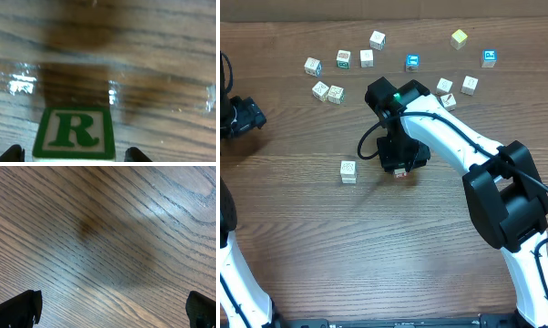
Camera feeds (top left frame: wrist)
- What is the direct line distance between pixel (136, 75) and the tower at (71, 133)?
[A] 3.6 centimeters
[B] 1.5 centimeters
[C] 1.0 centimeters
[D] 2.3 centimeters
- [A] 3.6 centimeters
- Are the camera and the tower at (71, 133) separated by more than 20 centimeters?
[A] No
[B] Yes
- [A] No
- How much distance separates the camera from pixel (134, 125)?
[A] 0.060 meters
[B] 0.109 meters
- [B] 0.109 meters
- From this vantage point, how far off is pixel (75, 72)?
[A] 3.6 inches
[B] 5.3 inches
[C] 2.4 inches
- [A] 3.6 inches
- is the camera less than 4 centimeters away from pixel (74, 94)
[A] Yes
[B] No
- [B] No
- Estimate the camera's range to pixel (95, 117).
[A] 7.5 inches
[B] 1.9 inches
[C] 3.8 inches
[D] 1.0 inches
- [C] 3.8 inches
